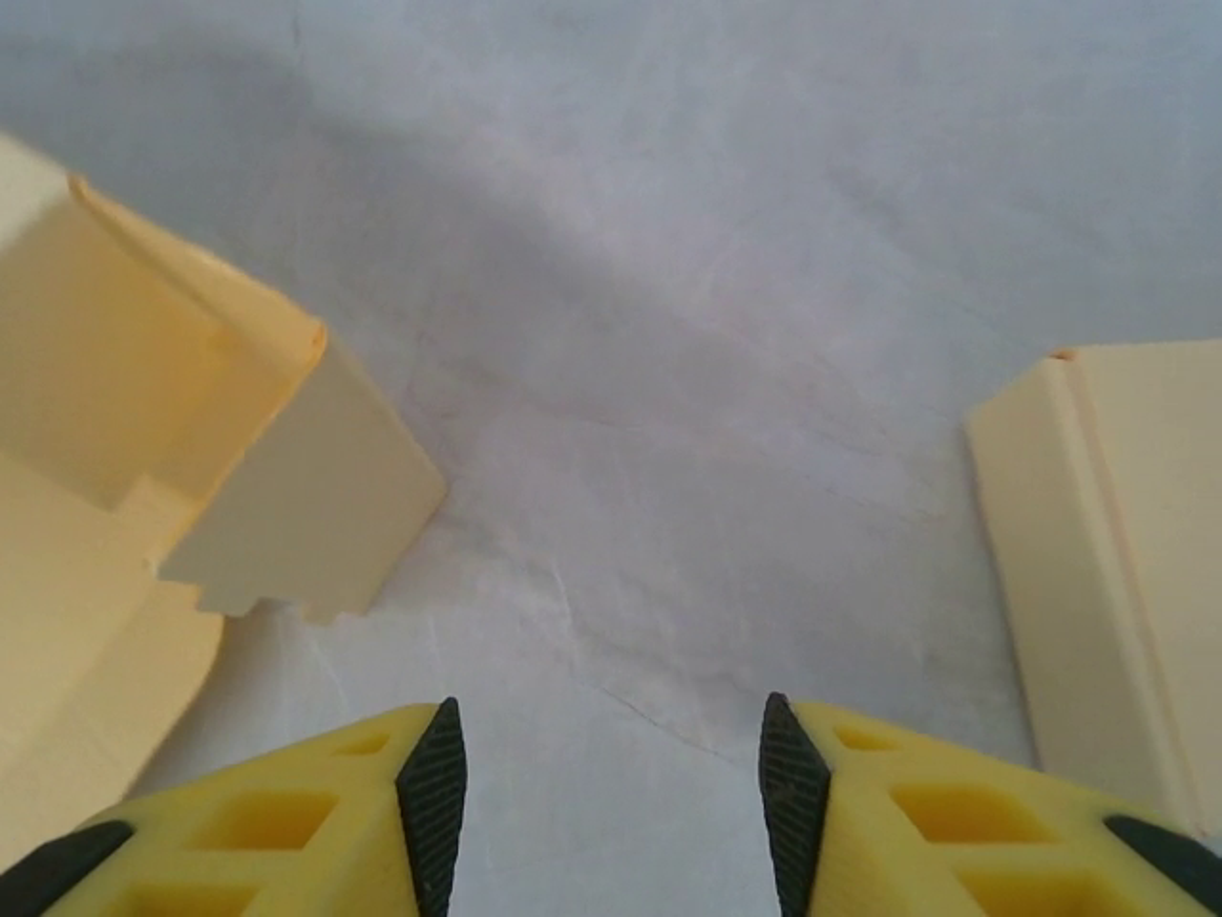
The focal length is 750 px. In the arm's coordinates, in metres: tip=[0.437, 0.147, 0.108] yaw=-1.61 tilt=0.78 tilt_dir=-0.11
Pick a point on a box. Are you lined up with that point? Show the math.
Box: pixel (191, 478)
Spot straight below the gripper: (587, 725)
Offset right in the image ≈ -0.105 m
Offset up in the image ≈ 0.062 m
Image right, in the arm's axes = (cos(yaw), sin(yaw)) = (cos(-1.61), sin(-1.61)) = (-0.039, -0.999)
Image up, in the arm's axes = (-sin(yaw), cos(yaw)) = (0.999, -0.039)
Move = offset right · image right + offset up · image up = -0.105 · (-0.039, -0.999) + 0.062 · (0.999, -0.039) = (0.066, 0.102) m
Goal = tip + move = (0.437, 0.147) + (0.066, 0.102) = (0.503, 0.249) m
Length of the move = √(0.066² + 0.102²) = 0.121 m
Lined up (within 0.02 m)? 0.121 ≥ 0.02, so no
